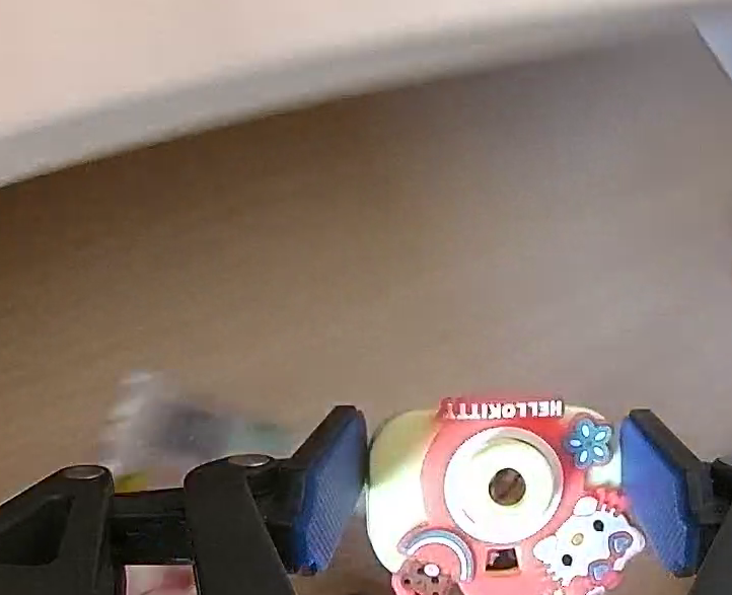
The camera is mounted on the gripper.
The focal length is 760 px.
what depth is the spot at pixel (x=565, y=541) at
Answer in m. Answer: 0.13 meters
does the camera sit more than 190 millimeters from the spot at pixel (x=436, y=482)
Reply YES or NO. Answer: NO
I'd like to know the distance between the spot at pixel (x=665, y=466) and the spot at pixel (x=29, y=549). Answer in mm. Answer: 88 millimeters
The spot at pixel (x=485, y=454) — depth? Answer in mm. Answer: 134 millimeters
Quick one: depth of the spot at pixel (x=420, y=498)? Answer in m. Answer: 0.13 meters
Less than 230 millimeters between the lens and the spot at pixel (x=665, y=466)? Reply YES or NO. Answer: YES
